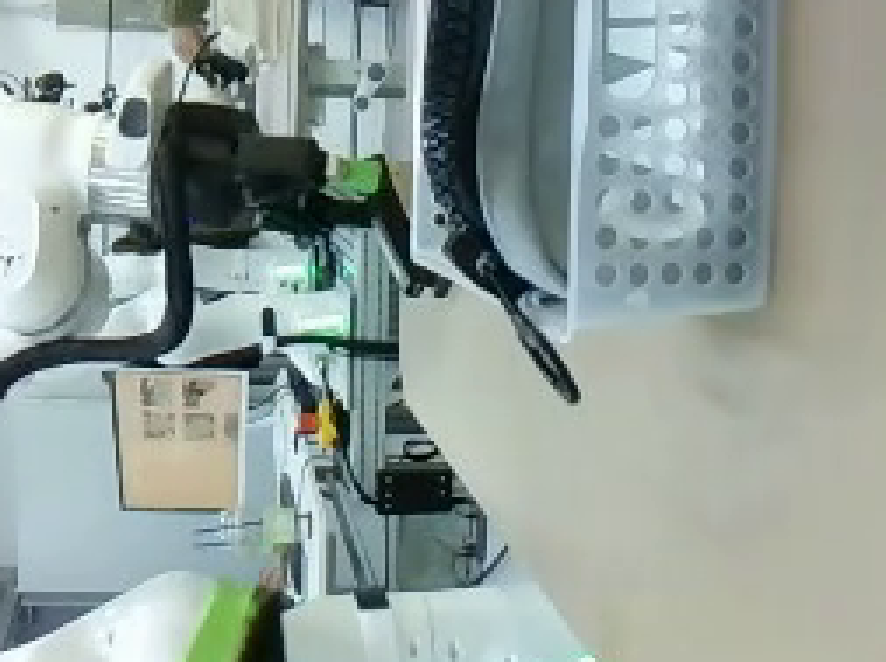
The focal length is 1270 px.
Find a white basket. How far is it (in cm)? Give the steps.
Position in the image: (635, 26)
Endpoints: (500, 16), (777, 20)
Apparent span = √((777 − 500)² + (20 − 16)²) = 277 px
True span ≈ 9.7 cm
Distance = focal length × true span ÷ apparent span = 1270 × 9.7 ÷ 277 = 44.5 cm
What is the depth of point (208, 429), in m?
3.421
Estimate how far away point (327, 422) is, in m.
2.423
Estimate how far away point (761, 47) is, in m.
0.430
